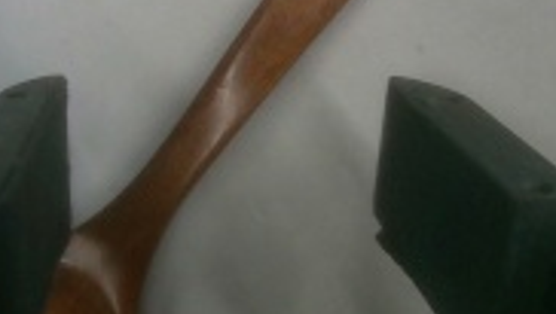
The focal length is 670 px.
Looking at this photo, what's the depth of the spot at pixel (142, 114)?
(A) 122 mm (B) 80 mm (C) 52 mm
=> (A) 122 mm
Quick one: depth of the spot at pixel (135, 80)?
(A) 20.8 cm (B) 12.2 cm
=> (B) 12.2 cm
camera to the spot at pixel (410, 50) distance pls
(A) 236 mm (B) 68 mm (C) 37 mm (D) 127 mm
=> (D) 127 mm
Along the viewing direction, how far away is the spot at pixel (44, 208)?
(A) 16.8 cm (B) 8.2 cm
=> (B) 8.2 cm
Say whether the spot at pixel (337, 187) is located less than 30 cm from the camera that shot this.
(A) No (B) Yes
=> (B) Yes
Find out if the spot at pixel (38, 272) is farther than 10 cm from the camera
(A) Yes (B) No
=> (B) No
